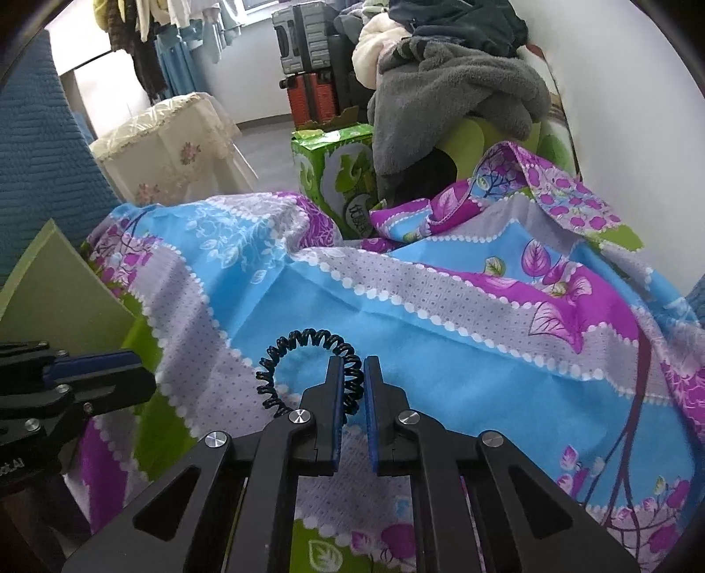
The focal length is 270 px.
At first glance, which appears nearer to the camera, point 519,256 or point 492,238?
point 519,256

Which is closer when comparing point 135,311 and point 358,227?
point 135,311

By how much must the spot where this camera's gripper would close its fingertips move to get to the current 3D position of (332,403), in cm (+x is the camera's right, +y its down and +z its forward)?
(-0.7, 0.1, -4.2)

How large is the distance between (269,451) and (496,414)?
11.3 cm

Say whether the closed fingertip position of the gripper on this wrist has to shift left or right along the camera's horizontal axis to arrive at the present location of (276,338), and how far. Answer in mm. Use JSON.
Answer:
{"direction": "left", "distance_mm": 43}

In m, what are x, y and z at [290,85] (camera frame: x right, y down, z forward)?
(-0.300, -1.059, 1.044)

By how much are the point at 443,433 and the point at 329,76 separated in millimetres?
1425

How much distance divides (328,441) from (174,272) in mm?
188

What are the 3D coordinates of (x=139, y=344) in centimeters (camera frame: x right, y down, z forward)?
(-14.5, 3.5, 14.4)

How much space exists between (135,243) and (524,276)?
455 millimetres

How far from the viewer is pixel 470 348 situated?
0.139 metres

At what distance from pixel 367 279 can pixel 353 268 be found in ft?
0.045

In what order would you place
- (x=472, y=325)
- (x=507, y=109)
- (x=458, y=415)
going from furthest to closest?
(x=507, y=109) → (x=472, y=325) → (x=458, y=415)

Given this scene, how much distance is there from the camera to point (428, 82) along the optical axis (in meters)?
0.289

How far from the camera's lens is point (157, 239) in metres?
0.253

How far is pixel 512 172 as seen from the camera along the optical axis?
327mm

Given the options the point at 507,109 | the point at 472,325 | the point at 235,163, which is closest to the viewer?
the point at 472,325

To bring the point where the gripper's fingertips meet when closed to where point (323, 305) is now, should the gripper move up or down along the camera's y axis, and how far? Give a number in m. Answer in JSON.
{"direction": "up", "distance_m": 0.030}

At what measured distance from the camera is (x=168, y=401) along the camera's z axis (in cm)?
12.1

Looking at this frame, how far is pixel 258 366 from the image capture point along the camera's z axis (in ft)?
0.468

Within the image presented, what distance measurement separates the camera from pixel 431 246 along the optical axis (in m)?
0.319

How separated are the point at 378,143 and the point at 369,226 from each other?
287 millimetres

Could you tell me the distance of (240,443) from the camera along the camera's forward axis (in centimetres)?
6.9

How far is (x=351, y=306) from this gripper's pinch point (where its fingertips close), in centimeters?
4.4

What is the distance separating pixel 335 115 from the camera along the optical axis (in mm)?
1169

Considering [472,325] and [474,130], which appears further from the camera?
[474,130]

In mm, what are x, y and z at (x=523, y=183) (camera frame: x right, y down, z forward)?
(263, -168, 323)
